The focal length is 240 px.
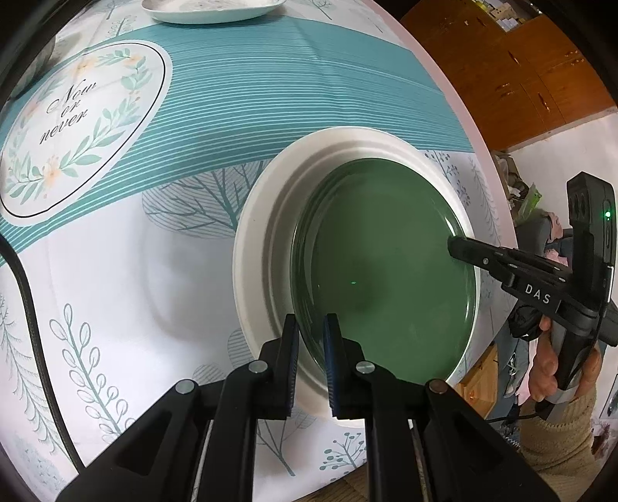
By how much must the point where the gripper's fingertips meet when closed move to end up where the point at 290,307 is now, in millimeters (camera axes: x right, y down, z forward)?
(-9, -10, -1)

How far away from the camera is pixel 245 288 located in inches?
4.52

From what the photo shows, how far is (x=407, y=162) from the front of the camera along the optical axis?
0.577 feet

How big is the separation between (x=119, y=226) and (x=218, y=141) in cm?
8.4

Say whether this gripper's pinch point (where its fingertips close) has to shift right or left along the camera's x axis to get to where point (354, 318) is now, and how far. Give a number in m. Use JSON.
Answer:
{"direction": "right", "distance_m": 0.030}

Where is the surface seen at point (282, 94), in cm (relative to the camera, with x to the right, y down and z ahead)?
(-2.0, -13.7, 15.9)

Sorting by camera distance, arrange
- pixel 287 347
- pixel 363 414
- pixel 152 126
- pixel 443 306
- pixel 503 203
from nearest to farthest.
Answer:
1. pixel 363 414
2. pixel 287 347
3. pixel 152 126
4. pixel 443 306
5. pixel 503 203

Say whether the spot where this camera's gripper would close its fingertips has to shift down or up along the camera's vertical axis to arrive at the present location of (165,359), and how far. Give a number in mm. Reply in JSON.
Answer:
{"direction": "down", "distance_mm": 21}

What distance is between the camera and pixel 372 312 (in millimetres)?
153

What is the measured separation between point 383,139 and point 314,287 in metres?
0.130

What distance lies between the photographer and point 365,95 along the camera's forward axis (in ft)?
0.640

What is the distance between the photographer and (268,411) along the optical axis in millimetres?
65

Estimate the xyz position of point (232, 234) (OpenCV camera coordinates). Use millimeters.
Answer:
(-44, -16, 134)

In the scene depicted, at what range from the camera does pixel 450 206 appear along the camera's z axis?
0.188m

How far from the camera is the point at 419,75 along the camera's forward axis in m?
0.259

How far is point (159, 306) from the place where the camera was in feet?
0.370

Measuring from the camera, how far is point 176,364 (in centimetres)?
11.2

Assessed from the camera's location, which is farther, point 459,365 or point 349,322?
point 459,365

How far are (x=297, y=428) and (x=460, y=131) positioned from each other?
422mm

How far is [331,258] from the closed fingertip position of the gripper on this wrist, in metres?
0.043

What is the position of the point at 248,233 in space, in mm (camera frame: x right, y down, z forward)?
(-30, -15, 119)

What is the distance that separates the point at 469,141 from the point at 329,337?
1.257 feet

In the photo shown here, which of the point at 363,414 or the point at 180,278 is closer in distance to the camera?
the point at 363,414

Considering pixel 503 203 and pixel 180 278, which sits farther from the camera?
pixel 503 203

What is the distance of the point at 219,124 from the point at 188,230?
79 millimetres

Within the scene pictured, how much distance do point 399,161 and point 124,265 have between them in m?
0.210

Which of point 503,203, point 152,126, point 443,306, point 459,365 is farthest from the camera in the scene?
point 503,203
